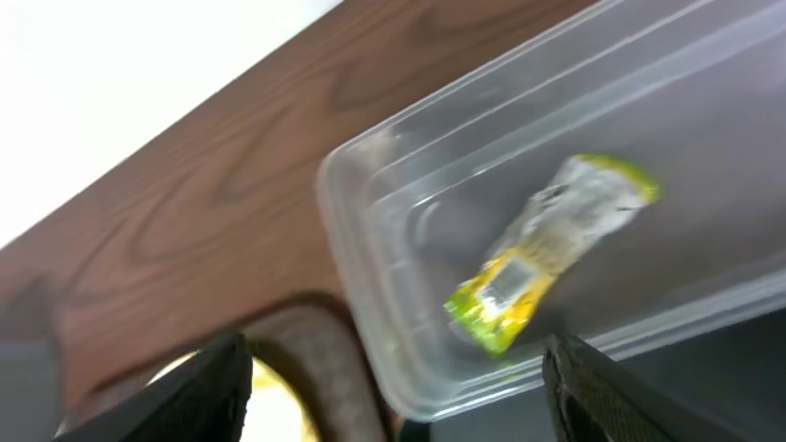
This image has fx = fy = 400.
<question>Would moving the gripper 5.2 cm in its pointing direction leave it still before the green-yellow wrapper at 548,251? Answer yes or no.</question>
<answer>yes</answer>
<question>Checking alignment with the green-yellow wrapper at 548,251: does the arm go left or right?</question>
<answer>right</answer>
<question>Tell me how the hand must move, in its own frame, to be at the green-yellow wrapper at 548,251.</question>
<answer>8.3 cm to the right, 3.2 cm down, 11.3 cm forward</answer>
